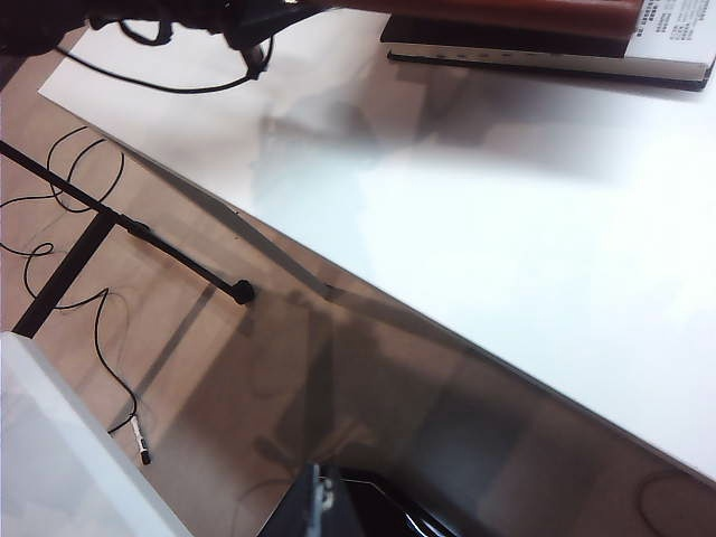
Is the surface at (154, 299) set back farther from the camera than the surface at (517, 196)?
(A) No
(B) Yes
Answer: (B) Yes
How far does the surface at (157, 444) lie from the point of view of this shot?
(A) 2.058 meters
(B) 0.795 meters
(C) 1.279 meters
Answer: (C) 1.279 meters
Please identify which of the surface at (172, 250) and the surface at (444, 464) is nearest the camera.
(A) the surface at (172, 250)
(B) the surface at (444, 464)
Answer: (B) the surface at (444, 464)
